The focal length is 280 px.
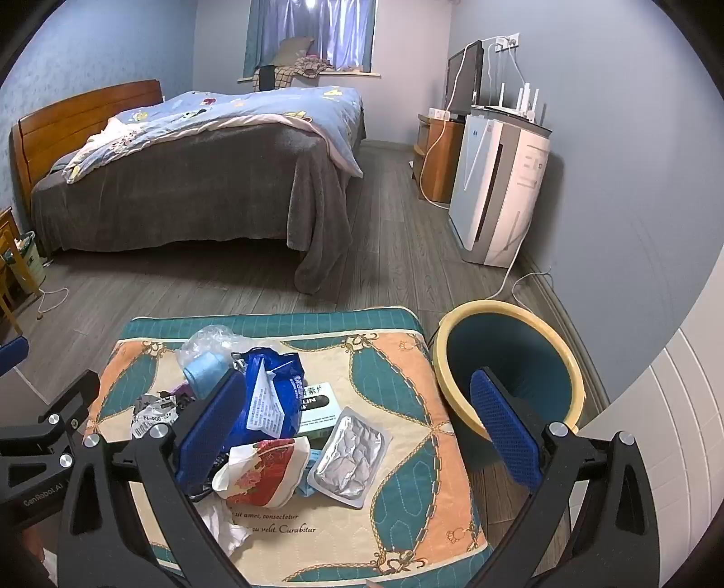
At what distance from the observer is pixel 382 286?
0.884 m

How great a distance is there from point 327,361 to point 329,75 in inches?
124.87

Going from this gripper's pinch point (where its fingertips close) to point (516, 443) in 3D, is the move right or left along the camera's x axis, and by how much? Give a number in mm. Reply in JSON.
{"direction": "right", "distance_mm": 47}

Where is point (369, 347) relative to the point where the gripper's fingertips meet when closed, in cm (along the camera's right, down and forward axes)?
(1.4, 3.5, 25.6)

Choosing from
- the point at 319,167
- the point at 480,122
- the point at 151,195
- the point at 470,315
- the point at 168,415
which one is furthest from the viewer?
the point at 480,122

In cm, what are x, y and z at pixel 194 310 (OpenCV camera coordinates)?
(-49.6, 4.4, 73.6)

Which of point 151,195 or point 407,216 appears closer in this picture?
point 151,195

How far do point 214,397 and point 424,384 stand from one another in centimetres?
30.3

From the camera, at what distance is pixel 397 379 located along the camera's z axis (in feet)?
1.141

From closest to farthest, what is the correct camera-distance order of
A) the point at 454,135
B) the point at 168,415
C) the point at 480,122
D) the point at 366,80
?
the point at 168,415 → the point at 480,122 → the point at 454,135 → the point at 366,80

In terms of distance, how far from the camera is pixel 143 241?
824 millimetres

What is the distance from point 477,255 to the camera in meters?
1.015

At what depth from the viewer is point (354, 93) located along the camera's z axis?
1497 millimetres

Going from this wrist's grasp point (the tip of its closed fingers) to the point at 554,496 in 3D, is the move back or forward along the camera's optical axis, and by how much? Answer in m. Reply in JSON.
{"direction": "back", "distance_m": 0.091}

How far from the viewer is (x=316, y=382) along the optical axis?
34.4 centimetres

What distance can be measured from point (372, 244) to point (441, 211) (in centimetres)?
58.7

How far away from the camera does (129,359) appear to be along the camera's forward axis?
320 millimetres

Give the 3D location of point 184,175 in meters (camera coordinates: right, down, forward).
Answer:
(-0.538, -0.374, 0.680)

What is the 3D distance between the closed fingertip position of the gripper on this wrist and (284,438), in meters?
0.163

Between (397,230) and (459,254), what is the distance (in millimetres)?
291

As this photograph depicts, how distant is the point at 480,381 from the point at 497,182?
0.943 metres

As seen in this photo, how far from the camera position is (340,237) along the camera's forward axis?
34.81 inches

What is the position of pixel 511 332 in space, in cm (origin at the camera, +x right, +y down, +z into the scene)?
(27.1, 6.5, 43.8)

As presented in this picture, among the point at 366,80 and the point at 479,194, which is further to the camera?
the point at 366,80

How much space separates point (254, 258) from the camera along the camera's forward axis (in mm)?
954

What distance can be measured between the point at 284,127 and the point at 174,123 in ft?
1.516

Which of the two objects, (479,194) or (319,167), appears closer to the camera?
(319,167)
